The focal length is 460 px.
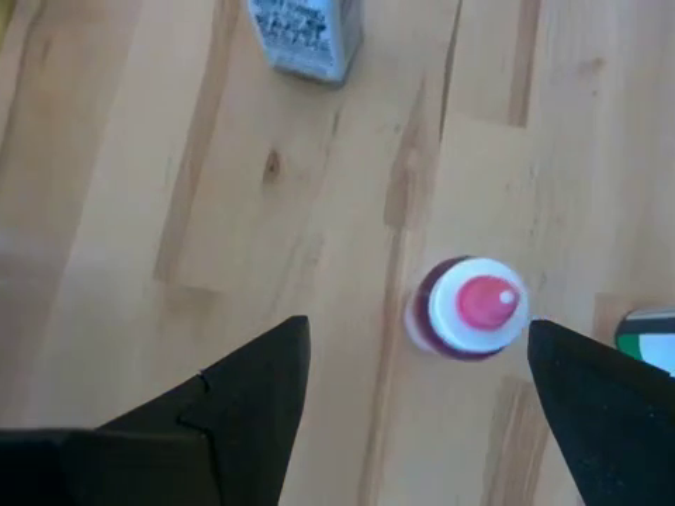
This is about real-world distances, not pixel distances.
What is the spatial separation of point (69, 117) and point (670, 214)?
0.32m

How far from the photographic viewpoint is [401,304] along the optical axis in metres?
0.22

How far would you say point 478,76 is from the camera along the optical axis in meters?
0.24

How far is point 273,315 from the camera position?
0.744 feet

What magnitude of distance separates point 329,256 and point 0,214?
0.557 ft

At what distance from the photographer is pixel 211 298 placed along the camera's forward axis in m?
0.23

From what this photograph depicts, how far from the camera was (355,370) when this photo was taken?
0.22 metres

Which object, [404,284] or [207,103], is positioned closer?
[404,284]

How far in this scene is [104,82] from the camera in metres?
0.26

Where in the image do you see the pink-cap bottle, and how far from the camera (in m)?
[473, 308], 0.122 m

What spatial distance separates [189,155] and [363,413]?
158 mm

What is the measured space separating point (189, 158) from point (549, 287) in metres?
0.20

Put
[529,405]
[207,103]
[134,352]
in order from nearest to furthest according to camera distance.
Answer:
[529,405] < [134,352] < [207,103]

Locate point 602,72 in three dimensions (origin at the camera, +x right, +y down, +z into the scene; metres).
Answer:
(0.144, -0.099, 0.235)

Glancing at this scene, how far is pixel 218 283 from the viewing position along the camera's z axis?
232 mm

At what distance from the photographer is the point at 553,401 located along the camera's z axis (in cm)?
9.1

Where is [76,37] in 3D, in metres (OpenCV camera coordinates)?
(-0.142, -0.118, 0.262)

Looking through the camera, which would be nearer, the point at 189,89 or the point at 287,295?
the point at 287,295
